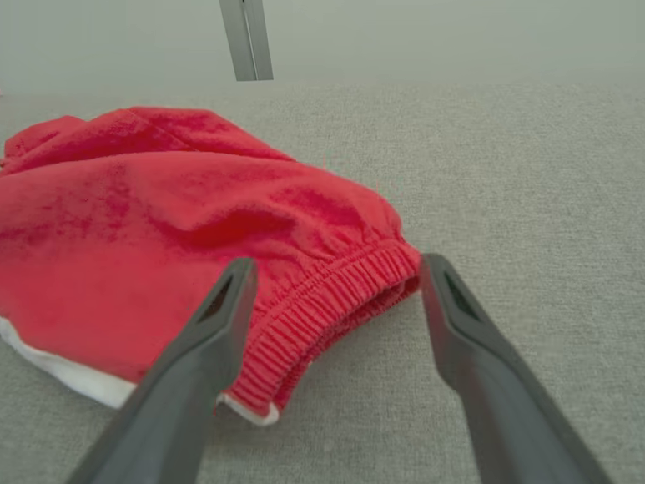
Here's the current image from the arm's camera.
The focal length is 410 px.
Answer this for the image: the garment at (x=122, y=219) closer to the camera than the spot at pixel (x=469, y=481)? Reply YES or NO. NO.
How much distance separates the camera from the spot at pixel (x=456, y=474)? Roughly is fine. 15 cm.
The garment at (x=122, y=219) is how far from the spot at pixel (x=456, y=474)? Roughly is fine. 18 cm.
which is nearer, the spot at pixel (x=160, y=303) or the spot at pixel (x=194, y=103) The spot at pixel (x=160, y=303).
camera distance: the spot at pixel (x=593, y=361) less than the spot at pixel (x=497, y=446)? Reply YES or NO. NO.
